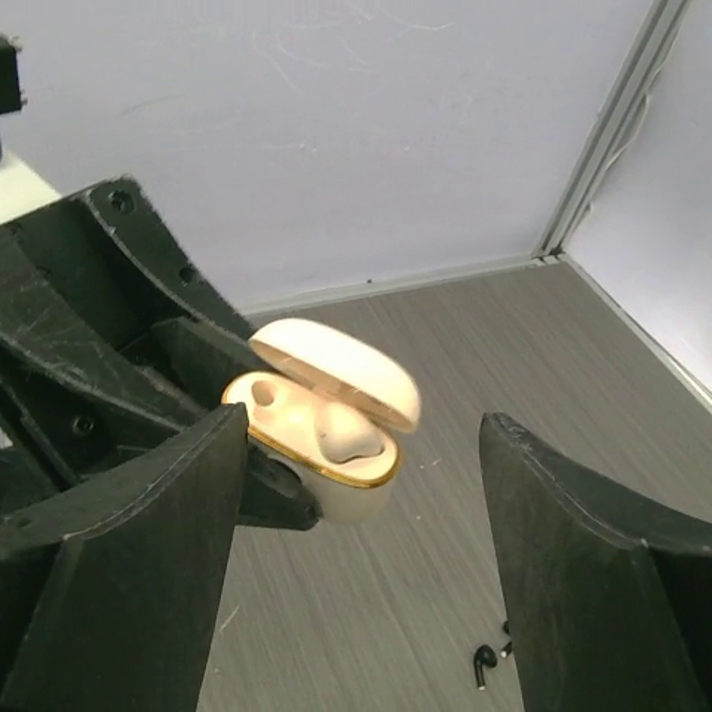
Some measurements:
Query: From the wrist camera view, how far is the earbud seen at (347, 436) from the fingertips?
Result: 0.5 cm
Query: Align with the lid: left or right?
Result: left
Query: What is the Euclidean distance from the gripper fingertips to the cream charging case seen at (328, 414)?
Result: 1.0 cm
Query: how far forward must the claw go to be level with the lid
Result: 1.5 cm
